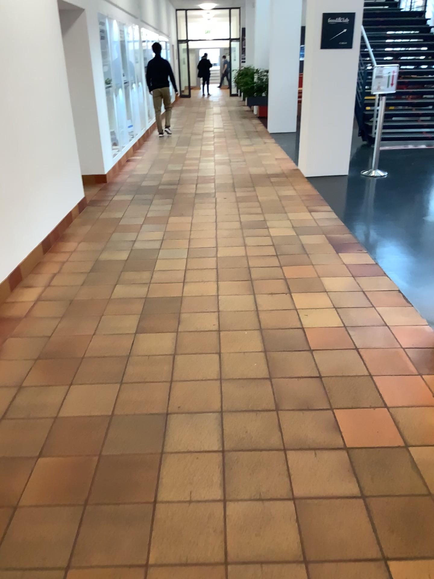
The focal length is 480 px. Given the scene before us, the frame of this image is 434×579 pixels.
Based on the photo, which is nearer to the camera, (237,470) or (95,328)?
(237,470)

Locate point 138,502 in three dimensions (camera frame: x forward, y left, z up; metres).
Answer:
(1.75, 0.28, -0.80)

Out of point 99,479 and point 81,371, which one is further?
point 81,371

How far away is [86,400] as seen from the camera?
2305 millimetres

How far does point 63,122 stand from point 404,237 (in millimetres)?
3501

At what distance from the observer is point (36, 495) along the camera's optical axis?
1794 mm

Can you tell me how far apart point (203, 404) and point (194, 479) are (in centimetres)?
46

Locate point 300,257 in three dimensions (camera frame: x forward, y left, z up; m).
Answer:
(3.92, -0.69, 0.21)

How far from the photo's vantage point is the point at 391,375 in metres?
2.42

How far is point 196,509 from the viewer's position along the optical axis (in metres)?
1.71

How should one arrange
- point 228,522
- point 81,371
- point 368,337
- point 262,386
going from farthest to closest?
1. point 368,337
2. point 81,371
3. point 262,386
4. point 228,522

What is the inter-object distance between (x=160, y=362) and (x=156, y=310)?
60cm

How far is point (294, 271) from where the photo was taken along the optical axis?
3.67m

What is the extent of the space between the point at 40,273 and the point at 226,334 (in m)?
1.70

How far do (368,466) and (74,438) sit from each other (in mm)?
1219

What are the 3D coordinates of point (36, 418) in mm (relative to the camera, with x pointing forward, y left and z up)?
(2197, 823, -618)

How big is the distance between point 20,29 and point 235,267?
2451 mm

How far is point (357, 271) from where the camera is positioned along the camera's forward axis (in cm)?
366

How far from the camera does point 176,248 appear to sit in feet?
13.7

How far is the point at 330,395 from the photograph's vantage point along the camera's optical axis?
90.1 inches

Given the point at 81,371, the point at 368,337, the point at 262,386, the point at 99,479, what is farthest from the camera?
the point at 368,337

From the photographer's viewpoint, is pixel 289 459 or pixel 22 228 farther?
pixel 22 228

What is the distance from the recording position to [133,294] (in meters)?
3.37
